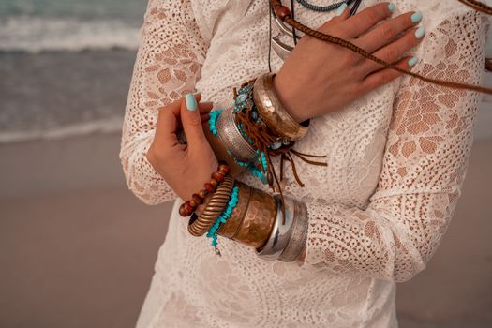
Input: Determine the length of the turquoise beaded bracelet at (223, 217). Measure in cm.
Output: 7 cm
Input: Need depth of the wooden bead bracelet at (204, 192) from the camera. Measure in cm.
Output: 93 cm
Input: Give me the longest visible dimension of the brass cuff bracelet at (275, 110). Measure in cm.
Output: 8 cm
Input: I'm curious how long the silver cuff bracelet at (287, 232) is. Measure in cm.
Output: 6 cm
